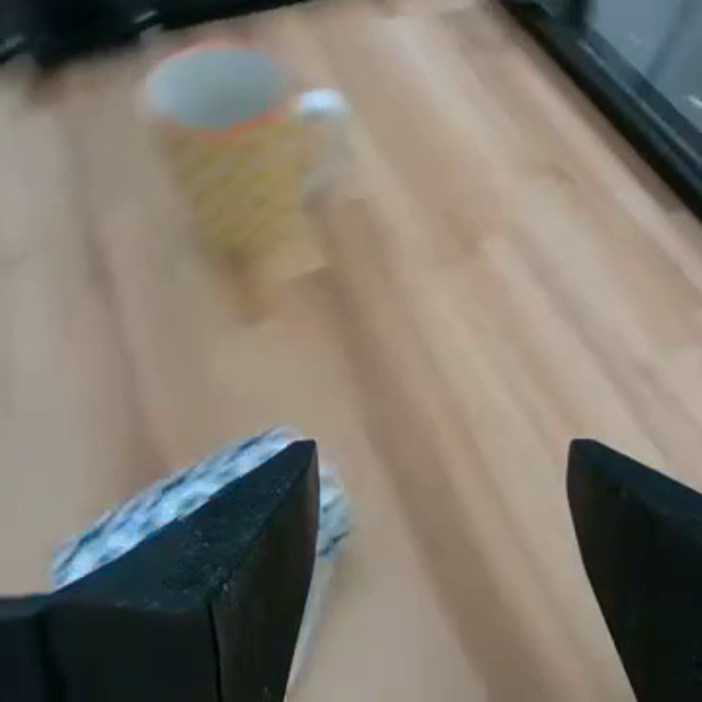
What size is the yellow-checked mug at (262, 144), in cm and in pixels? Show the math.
Physical size ≈ 12.7 cm
Edges: (219, 43), (302, 237)
Apparent size = √((302 − 219)² + (237 − 43)²) = 211 px
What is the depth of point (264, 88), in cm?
35.2
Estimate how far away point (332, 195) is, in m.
0.45
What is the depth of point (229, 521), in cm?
7.4
